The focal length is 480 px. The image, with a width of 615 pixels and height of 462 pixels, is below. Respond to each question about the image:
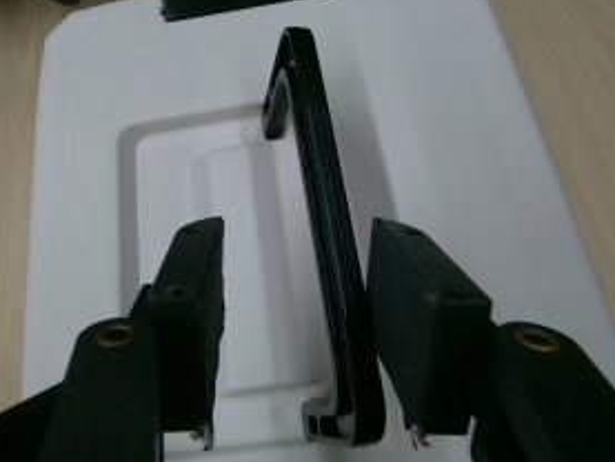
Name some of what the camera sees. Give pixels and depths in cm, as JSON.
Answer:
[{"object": "handle", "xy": [323, 243], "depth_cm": 10.2}]

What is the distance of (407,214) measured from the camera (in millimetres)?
156

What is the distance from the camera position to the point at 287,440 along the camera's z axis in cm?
13.6

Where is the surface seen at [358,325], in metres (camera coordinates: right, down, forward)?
(0.009, 0.018, 0.094)

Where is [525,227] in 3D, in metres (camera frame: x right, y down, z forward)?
(0.065, -0.001, 0.154)

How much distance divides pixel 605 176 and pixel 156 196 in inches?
11.03

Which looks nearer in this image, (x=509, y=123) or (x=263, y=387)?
(x=263, y=387)

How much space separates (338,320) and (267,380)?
5.5cm

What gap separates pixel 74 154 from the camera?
165mm

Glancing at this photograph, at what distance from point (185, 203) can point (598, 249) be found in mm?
254

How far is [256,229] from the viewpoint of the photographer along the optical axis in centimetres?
15.6

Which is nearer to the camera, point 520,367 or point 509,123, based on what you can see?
point 520,367

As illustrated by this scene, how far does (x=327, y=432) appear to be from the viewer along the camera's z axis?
4.24 inches

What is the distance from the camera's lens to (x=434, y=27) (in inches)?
7.05

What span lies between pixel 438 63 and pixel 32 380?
0.167 m

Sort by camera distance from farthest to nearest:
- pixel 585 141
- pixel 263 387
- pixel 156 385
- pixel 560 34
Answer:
pixel 560 34, pixel 585 141, pixel 263 387, pixel 156 385

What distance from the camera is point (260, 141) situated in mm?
168

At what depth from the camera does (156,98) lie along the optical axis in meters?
0.172
